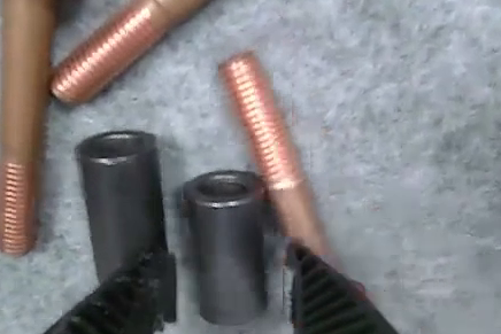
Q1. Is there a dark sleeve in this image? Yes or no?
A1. Yes

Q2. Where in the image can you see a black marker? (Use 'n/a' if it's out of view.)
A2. n/a

